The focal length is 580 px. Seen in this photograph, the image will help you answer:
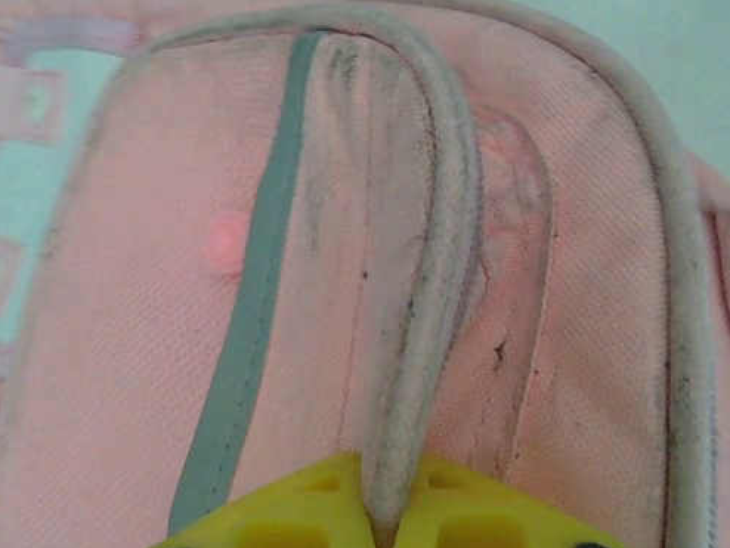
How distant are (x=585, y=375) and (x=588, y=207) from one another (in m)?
0.03

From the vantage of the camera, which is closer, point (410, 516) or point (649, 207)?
point (410, 516)

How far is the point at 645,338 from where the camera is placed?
88 millimetres

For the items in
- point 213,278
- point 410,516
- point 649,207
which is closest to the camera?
point 410,516

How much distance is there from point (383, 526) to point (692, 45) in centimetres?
25.4

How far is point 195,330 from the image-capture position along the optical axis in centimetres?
13.3

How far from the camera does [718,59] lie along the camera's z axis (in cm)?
23.8

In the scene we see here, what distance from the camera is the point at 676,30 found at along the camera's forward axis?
24.4 cm

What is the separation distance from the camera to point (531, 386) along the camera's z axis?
99 mm

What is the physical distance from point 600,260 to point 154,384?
3.92 inches

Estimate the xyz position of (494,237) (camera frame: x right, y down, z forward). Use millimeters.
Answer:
(23, -6, 102)

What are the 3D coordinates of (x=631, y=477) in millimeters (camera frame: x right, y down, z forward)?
(40, 31, 86)

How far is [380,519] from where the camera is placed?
71mm

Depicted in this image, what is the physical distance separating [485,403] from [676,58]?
8.38 inches

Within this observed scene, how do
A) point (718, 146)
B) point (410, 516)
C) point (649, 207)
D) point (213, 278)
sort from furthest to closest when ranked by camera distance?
point (718, 146)
point (213, 278)
point (649, 207)
point (410, 516)

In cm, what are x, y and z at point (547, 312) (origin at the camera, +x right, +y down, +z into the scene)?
(3.1, 0.7, 9.9)

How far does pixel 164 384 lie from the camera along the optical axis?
0.13m

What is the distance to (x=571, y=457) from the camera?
0.09m

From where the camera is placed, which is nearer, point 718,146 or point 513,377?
point 513,377

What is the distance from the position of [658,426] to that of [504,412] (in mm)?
25

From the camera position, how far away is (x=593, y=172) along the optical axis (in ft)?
0.32

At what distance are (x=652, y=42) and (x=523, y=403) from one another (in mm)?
212

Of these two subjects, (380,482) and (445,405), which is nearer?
(380,482)
